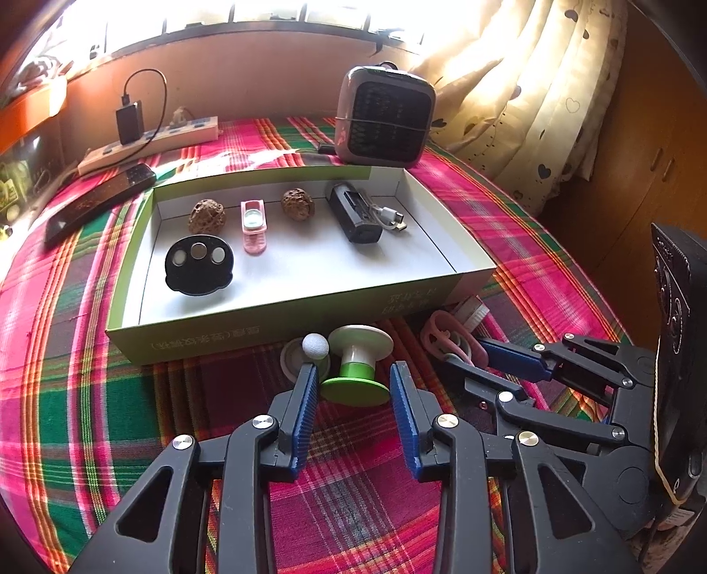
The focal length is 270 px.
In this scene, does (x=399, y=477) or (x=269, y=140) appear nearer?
(x=399, y=477)

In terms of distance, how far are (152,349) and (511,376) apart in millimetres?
216

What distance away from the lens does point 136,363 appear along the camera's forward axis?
111 mm

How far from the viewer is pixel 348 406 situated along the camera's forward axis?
13.3cm

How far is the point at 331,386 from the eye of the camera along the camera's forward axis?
11.4 cm

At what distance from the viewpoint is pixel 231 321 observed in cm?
11.6

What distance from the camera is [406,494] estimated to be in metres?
0.11

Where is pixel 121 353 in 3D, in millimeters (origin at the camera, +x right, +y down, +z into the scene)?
(-140, 33, 118)

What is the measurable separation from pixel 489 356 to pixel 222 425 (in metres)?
0.16

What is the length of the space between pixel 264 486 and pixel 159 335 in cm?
8.8

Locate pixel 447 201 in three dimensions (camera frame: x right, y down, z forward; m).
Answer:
(0.115, -0.121, 0.303)

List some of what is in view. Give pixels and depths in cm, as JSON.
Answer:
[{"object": "dark charger", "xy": [356, 212], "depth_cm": 20.4}, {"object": "black disc", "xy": [199, 265], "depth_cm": 14.7}, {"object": "shallow cardboard box", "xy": [283, 327], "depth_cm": 13.5}, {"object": "green-and-white spool", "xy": [359, 367], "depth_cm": 12.1}, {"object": "dimpled white ball", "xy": [315, 345], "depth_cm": 11.8}]

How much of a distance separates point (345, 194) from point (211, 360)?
0.536 ft

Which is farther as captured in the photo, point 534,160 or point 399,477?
point 534,160

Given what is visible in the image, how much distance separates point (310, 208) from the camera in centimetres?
20.7

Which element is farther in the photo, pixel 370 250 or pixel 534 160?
pixel 534 160

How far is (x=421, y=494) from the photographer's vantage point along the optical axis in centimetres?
10.8

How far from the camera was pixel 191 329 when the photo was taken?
0.359 feet
